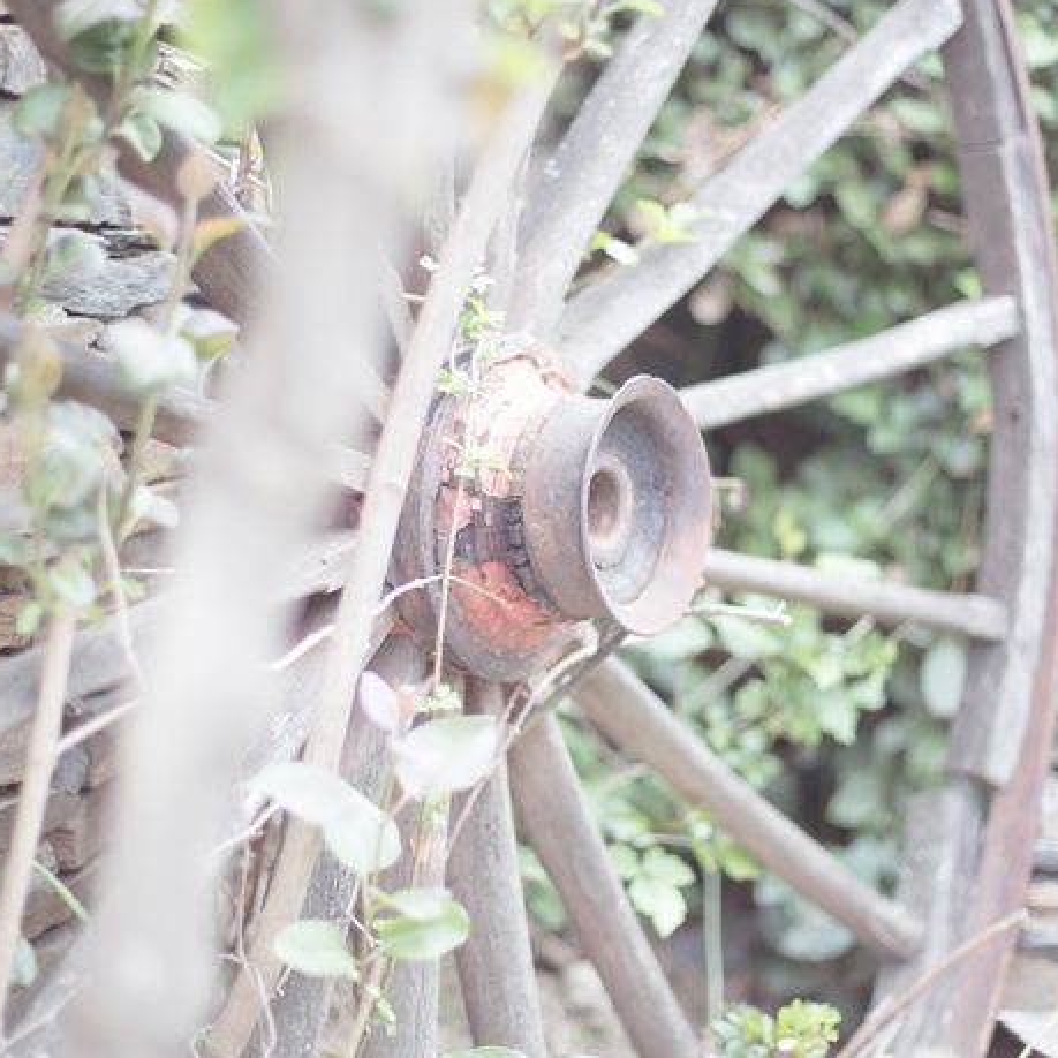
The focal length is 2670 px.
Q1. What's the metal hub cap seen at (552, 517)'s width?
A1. about 0.6 feet

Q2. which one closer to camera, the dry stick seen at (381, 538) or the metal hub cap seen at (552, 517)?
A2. the dry stick

